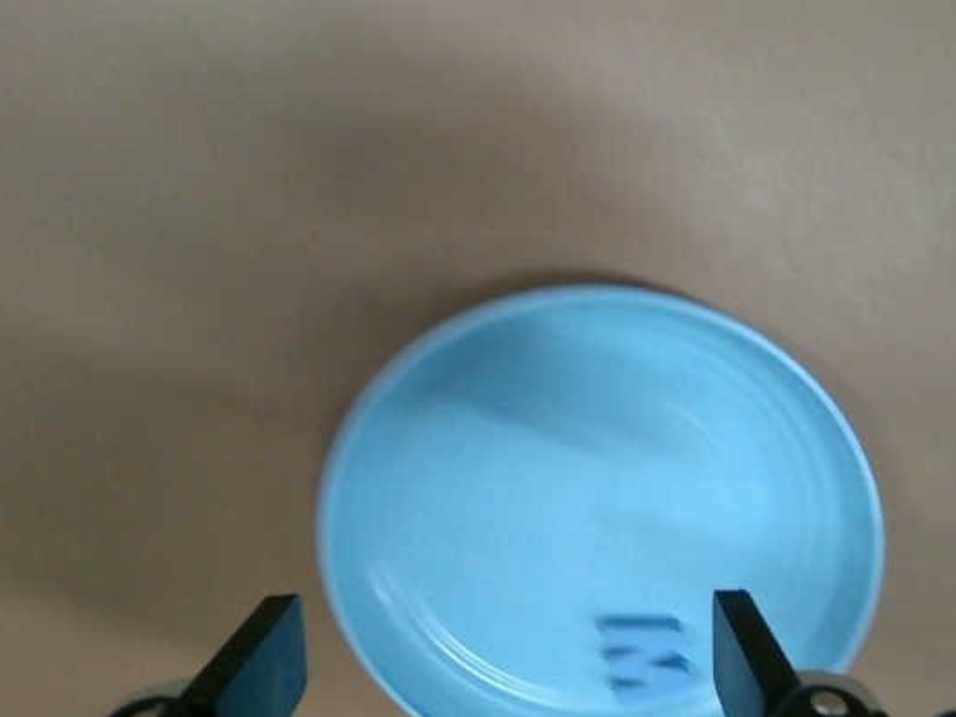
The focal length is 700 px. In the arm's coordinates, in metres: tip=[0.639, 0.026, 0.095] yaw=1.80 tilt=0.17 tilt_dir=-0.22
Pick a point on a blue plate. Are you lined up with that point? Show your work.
Blue plate: pixel (570, 435)
Where the gripper would land: (542, 444)
Error right in the image: about 0.010 m
Error up in the image: about 0.003 m
Image right, in the arm's axes = (cos(yaw), sin(yaw)) = (cos(1.80), sin(1.80)) = (-0.227, 0.974)
Image up, in the arm's axes = (-sin(yaw), cos(yaw)) = (-0.974, -0.227)
Move = error right * image right + error up * image up = 0.010 * (-0.227, 0.974) + 0.003 * (-0.974, -0.227) = (-0.005, 0.009) m
Target = tip + move = (0.639, 0.026) + (-0.005, 0.009) = (0.634, 0.035) m
Distance to move = sqrt((-0.005)^2 + 0.009^2) = 0.010 m
Lined up (within 0.02 m)? 0.010 < 0.02, so yes
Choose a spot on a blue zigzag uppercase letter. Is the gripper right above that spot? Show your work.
Blue zigzag uppercase letter: pixel (638, 653)
Where the gripper would land: (542, 444)
Error right in the image: about 0.037 m
Error up in the image: about -0.087 m
Image right, in the arm's axes = (cos(yaw), sin(yaw)) = (cos(1.80), sin(1.80)) = (-0.227, 0.974)
Image up, in the arm's axes = (-sin(yaw), cos(yaw)) = (-0.974, -0.227)
Move = error right * image right + error up * image up = 0.037 * (-0.227, 0.974) + (-0.087) * (-0.974, -0.227) = (0.076, 0.056) m
Target = tip + move = (0.639, 0.026) + (0.076, 0.056) = (0.715, 0.082) m
Distance to move = sqrt(0.076^2 + 0.056^2) = 0.094 m
Lined up (within 0.02 m)? 0.094 >= 0.02, so no
